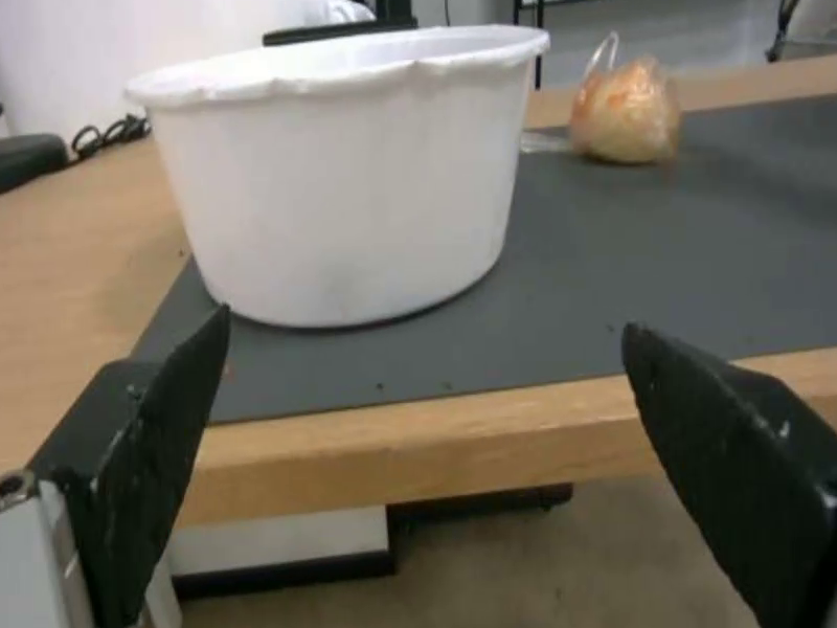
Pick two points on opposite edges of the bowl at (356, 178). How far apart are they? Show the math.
Physical span ≈ 17.4 cm
Edges: (178, 205), (518, 154)
Span in pixels = √((518 − 178)² + (205 − 154)²) = 344 px
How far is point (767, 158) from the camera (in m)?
0.391
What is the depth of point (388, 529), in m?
1.141
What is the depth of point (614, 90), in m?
0.412
